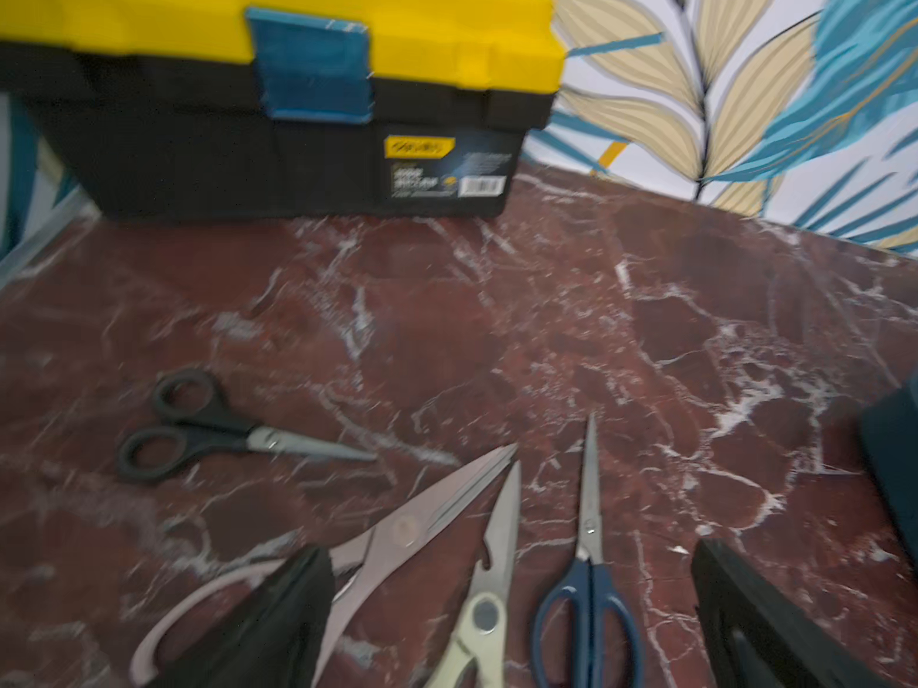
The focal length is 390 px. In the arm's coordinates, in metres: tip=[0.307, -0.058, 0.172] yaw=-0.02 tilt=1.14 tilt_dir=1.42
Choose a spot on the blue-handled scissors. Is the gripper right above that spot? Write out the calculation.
Blue-handled scissors: pixel (584, 586)
Going straight down, the gripper lands at: (430, 611)
Gap right in the picture: about 0.089 m
Gap up in the picture: about 0.012 m
Picture right, in the arm's axes = (cos(yaw), sin(yaw)) = (cos(-0.02), sin(-0.02)) = (1.000, -0.020)
Picture up, in the arm's axes = (-sin(yaw), cos(yaw)) = (0.020, 1.000)
Move = gap right * picture right + gap up * picture up = 0.089 * (1.000, -0.020) + 0.012 * (0.020, 1.000) = (0.089, 0.010) m
Target = tip + move = (0.307, -0.058) + (0.089, 0.010) = (0.396, -0.048) m
Length of the move = sqrt(0.089^2 + 0.010^2) = 0.090 m
Lined up (within 0.02 m)? 0.090 >= 0.02, so no
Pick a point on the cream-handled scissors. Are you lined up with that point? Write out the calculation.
Cream-handled scissors: pixel (483, 620)
Going straight down, the gripper lands at: (430, 611)
Gap right in the picture: about 0.028 m
Gap up in the picture: about -0.004 m
Picture right, in the arm's axes = (cos(yaw), sin(yaw)) = (cos(-0.02), sin(-0.02)) = (1.000, -0.020)
Picture up, in the arm's axes = (-sin(yaw), cos(yaw)) = (0.020, 1.000)
Move = gap right * picture right + gap up * picture up = 0.028 * (1.000, -0.020) + (-0.004) * (0.020, 1.000) = (0.028, -0.005) m
Target = tip + move = (0.307, -0.058) + (0.028, -0.005) = (0.335, -0.063) m
Length of the move = sqrt(0.028^2 + (-0.005)^2) = 0.028 m
Lined up (within 0.02 m)? 0.028 >= 0.02, so no
